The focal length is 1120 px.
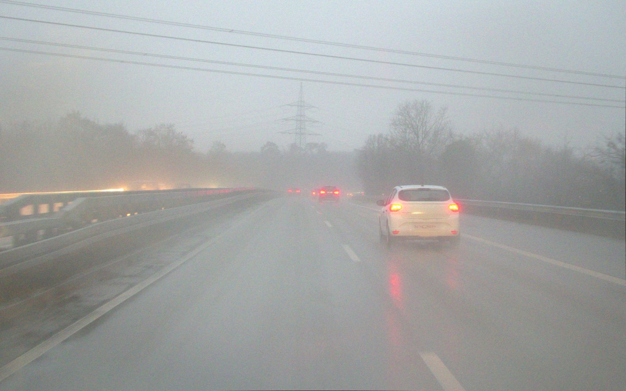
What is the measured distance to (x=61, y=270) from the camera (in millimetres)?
16233

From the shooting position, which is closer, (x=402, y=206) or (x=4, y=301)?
(x=4, y=301)

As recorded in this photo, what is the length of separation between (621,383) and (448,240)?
16.8 metres

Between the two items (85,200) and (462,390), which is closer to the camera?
(462,390)

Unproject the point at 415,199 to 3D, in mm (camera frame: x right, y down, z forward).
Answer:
(2358, 190, 25242)

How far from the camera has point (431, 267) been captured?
25.0m

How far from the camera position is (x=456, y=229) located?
2508 centimetres

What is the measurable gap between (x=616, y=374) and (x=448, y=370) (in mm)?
1330

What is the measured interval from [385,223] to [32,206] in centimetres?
908

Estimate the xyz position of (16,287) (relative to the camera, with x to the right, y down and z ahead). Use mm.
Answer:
(-3664, 1190, 13883)

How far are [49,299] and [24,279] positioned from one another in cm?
69

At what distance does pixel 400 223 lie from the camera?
25.2 metres

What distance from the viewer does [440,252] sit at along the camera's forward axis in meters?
25.1

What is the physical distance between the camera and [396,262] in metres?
25.1

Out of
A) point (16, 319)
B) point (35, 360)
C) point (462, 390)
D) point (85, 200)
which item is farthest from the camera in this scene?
point (85, 200)

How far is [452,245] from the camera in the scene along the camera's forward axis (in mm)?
25067

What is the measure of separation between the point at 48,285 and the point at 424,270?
11.9 meters

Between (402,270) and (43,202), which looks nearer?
(43,202)

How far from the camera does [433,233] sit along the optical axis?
82.0 feet

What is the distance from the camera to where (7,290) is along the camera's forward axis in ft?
43.7

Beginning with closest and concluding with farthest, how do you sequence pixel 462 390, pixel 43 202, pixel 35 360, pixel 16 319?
pixel 462 390, pixel 35 360, pixel 16 319, pixel 43 202

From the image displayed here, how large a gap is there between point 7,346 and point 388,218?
51.4 feet

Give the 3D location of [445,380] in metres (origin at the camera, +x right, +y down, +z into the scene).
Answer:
(1.06, 1.48, 8.78)
